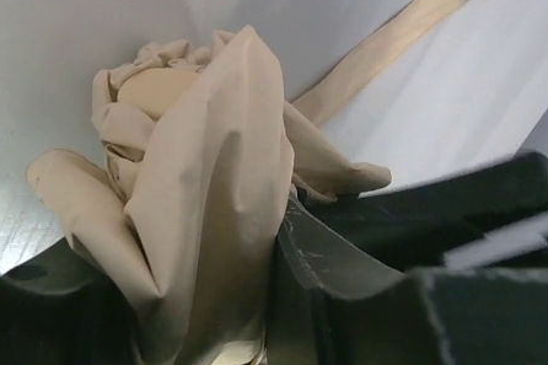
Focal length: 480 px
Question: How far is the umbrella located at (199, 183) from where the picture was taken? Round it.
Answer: approx. 0.09 metres

